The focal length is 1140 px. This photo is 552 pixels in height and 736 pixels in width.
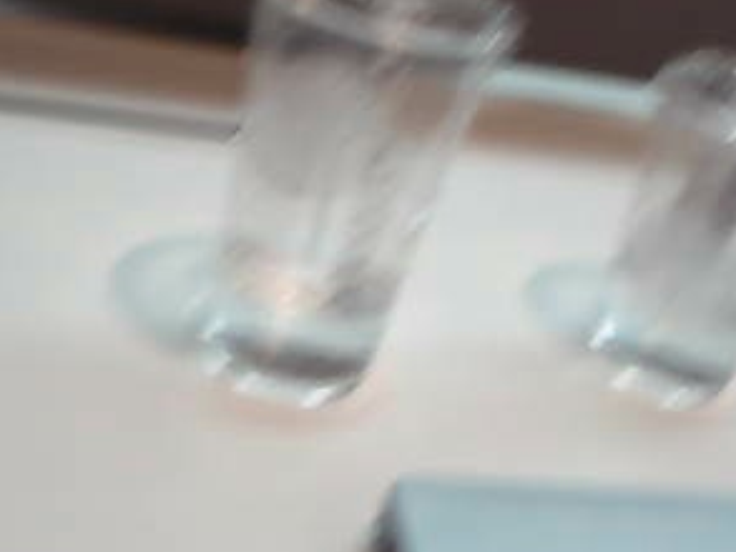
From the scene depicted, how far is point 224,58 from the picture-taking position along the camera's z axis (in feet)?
2.36

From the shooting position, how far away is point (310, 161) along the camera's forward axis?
0.37 metres

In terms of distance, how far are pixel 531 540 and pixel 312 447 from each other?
0.09m

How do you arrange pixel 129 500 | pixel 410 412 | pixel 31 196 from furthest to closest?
pixel 31 196 > pixel 410 412 > pixel 129 500

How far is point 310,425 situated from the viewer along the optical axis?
1.352ft

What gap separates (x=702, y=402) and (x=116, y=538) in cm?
27.0

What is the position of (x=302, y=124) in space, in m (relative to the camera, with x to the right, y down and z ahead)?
(-0.021, -0.049, 0.368)

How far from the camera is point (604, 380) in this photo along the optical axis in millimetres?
491

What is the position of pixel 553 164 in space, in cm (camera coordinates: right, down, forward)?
(11.5, -6.9, 70.2)

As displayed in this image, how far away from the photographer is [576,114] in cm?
80.0

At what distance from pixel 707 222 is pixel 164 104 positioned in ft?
1.04

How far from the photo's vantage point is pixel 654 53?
787mm

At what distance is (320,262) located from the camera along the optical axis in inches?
15.49

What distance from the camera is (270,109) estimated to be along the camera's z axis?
0.37 metres

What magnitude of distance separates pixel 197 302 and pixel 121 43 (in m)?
0.29

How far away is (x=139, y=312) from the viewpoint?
1.473 ft

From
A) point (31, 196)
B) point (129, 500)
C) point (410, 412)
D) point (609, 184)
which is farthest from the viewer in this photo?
point (609, 184)

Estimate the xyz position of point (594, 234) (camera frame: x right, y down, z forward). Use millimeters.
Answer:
(124, -23, 623)

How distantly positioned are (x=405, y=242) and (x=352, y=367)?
5.4 centimetres

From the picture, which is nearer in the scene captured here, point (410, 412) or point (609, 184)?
point (410, 412)

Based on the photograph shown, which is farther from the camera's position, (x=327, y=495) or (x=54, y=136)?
(x=54, y=136)

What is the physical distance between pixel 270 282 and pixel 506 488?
108 mm
